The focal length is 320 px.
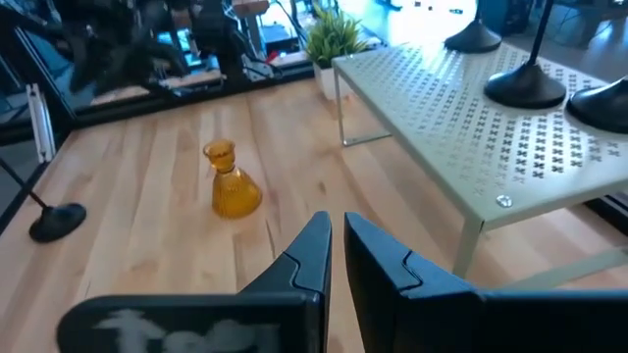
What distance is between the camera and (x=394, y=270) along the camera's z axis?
6.7 cm

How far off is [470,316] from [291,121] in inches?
22.63

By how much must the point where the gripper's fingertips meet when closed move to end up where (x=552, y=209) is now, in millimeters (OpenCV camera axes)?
(150, 5, 102)

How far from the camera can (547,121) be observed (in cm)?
27.3

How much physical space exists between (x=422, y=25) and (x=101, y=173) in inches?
153.69

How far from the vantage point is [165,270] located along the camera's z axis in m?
0.37

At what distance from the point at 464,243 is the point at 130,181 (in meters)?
0.49

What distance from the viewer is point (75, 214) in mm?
446

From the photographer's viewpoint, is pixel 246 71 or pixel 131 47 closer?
pixel 131 47

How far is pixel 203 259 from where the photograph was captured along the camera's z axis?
373 mm

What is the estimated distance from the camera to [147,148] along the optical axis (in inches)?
22.96

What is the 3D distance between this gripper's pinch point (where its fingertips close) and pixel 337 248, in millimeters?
264

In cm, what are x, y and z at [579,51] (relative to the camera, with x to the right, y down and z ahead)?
(225.7, -103.9, 266.4)

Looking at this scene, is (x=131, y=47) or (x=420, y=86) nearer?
(x=420, y=86)

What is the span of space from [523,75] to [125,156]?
0.60 metres

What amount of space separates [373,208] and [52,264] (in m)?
0.41

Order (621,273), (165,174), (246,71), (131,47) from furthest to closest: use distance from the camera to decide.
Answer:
(246,71)
(165,174)
(131,47)
(621,273)

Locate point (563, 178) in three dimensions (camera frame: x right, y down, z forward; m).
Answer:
(0.175, 0.003, 0.219)

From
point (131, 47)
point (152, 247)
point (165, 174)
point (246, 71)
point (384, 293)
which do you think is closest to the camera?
point (384, 293)

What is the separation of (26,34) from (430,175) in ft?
2.42

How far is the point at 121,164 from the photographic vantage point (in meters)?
0.55

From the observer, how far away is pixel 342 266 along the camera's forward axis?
13.65 inches

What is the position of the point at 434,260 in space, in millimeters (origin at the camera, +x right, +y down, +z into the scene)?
(130, 91, 338)

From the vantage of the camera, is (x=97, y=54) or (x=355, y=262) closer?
(x=355, y=262)

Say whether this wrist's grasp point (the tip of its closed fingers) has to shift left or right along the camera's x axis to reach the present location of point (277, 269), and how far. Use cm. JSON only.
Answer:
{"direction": "left", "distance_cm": 1.8}

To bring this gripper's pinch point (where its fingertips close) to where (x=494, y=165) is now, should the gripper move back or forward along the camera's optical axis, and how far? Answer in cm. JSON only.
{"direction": "forward", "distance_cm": 12.9}

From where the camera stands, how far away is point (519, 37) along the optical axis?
9.952 feet
